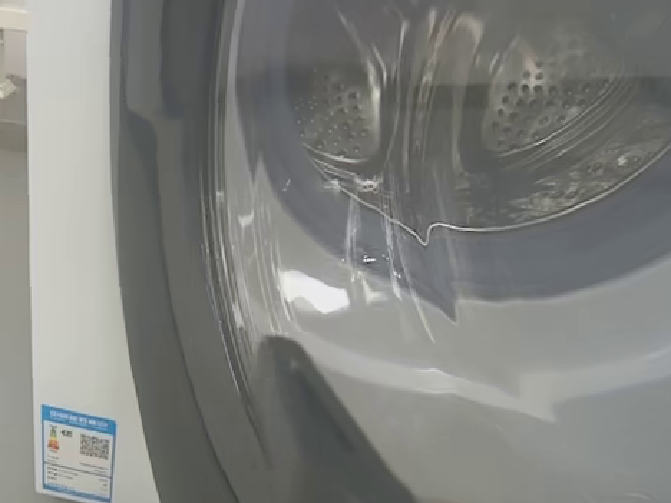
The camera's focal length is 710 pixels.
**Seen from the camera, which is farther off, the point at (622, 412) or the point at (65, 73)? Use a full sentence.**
Between the point at (622, 412) and the point at (65, 73), the more distant from the lens is the point at (622, 412).

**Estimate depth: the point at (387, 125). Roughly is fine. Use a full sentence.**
The camera sees the point at (387, 125) at a depth of 47 cm.

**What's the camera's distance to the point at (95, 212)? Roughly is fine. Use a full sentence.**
The distance between the lens and the point at (95, 212) is 45 cm.

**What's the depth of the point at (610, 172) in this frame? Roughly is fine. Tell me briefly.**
The depth of the point at (610, 172) is 50 cm.

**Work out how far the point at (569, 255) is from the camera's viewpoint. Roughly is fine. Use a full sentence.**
The camera sees the point at (569, 255) at a depth of 51 cm.

